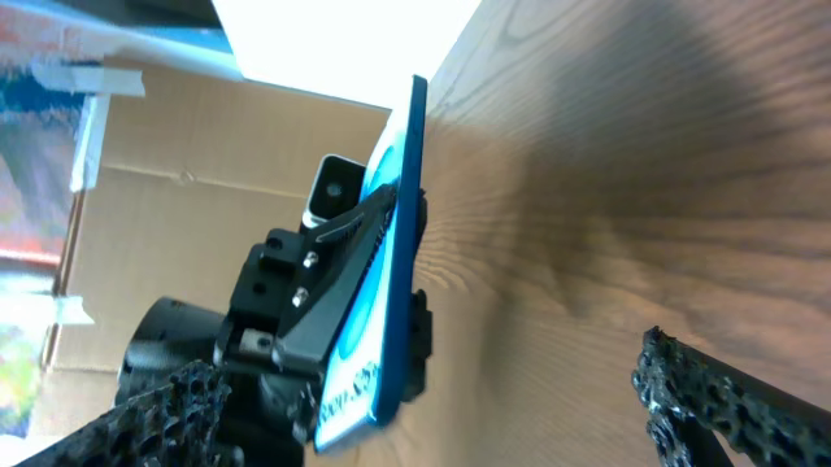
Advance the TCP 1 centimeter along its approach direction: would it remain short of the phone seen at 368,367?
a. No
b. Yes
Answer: b.
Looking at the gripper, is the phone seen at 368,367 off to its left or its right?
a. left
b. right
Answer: a.
